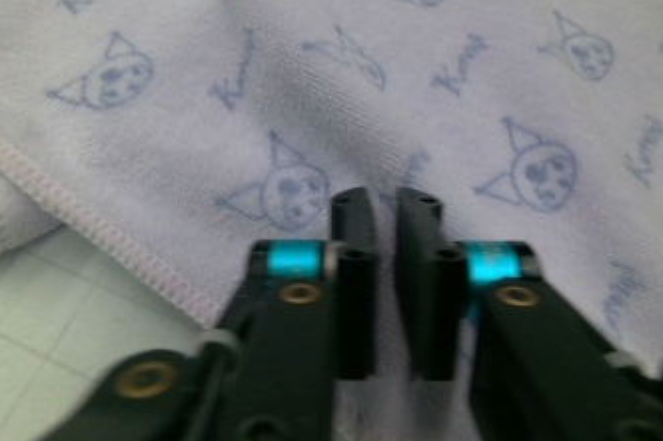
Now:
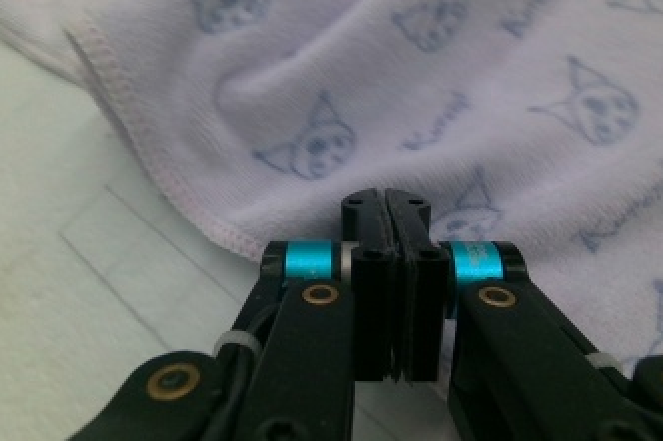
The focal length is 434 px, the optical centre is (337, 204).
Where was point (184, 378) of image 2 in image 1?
on the gripper
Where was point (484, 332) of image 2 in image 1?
on the gripper
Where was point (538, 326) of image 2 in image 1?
on the gripper
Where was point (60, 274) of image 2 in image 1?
out of view
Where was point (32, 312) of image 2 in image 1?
out of view
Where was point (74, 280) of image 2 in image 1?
out of view
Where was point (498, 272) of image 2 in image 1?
on the gripper
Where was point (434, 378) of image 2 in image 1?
on the gripper
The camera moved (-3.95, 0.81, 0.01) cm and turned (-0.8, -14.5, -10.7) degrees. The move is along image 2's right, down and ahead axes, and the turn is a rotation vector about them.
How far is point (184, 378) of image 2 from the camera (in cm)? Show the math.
Match in image 1: it moves with the camera, so can't triangulate
Depth ~ 5.7 cm
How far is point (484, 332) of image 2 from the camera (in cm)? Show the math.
Match in image 1: it moves with the camera, so can't triangulate
Depth ~ 6.5 cm
